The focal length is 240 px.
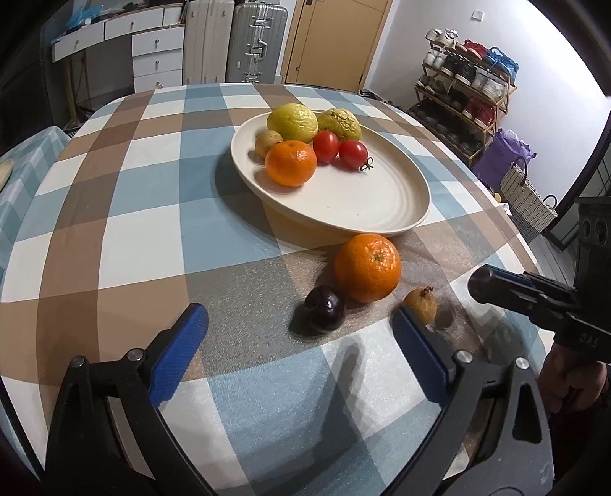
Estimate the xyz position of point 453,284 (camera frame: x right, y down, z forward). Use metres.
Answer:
(0.137, 0.040, 0.174)

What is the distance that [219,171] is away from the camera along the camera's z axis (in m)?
0.200

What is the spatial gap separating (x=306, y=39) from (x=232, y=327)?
2.395m

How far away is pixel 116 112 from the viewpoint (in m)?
0.256

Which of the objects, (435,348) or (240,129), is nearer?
(435,348)

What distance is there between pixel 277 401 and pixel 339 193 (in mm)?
173

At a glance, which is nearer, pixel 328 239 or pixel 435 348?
pixel 435 348

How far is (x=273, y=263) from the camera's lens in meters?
0.153

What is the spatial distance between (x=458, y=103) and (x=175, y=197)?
1.755m

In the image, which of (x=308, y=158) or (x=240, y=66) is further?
(x=240, y=66)

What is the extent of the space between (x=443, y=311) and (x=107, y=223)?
10.86 inches

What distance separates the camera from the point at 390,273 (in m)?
0.126

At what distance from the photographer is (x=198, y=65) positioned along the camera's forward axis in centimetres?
111.4

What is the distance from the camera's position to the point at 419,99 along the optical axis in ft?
4.885

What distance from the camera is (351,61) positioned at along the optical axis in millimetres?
1896

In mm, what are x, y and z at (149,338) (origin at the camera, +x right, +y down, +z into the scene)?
(-84, 56, 104)

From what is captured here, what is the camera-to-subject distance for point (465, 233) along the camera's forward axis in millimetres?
228
